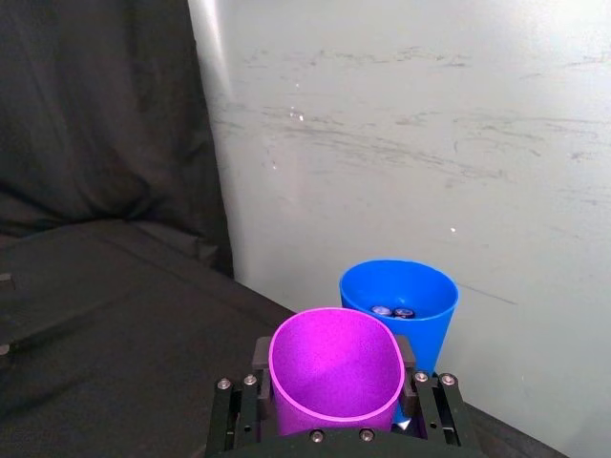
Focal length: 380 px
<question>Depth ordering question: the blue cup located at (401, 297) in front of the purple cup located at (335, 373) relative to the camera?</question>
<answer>No.</answer>
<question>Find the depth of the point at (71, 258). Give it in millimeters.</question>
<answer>612 mm.</answer>
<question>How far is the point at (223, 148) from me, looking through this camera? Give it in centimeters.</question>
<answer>93 cm.</answer>
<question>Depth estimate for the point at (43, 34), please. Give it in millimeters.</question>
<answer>581 mm.</answer>
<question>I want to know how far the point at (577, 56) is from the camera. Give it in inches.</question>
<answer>16 in.</answer>
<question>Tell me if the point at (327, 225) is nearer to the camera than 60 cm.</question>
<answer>No.</answer>
